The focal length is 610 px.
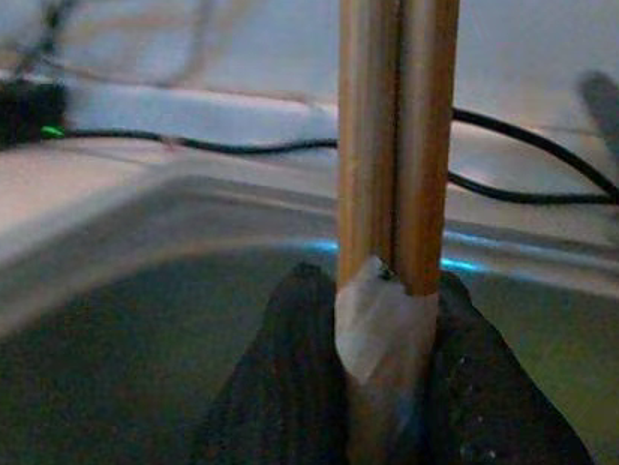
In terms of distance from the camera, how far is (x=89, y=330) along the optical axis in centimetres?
26.5

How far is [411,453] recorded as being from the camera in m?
0.073

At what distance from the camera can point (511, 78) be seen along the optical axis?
1.099 ft

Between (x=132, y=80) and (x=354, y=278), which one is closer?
(x=354, y=278)

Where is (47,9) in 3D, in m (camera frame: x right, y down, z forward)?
(-0.188, -0.159, 0.439)

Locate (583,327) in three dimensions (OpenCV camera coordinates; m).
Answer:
(0.126, 0.044, 0.271)

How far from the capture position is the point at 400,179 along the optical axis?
7.7 centimetres

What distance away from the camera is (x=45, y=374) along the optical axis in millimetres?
248

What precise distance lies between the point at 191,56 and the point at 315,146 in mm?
109

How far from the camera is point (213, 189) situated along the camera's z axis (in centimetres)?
35.1

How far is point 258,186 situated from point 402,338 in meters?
0.286

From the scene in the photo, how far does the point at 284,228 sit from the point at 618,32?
199 millimetres

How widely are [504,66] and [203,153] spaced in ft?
0.658

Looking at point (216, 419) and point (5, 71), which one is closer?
point (216, 419)

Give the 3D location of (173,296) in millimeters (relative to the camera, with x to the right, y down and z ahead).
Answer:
(-66, 31, 294)

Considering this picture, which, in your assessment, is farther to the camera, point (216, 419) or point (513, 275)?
point (513, 275)

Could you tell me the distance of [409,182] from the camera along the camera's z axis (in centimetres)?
7.6

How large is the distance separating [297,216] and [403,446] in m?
0.254

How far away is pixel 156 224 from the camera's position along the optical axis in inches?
12.45

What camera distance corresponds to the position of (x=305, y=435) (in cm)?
6.1

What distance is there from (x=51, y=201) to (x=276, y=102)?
153mm

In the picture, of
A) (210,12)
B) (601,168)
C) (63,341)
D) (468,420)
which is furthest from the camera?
(210,12)

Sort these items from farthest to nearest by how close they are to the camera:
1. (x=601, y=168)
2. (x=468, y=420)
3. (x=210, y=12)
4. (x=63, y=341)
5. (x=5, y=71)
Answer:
(x=5, y=71) → (x=210, y=12) → (x=601, y=168) → (x=63, y=341) → (x=468, y=420)
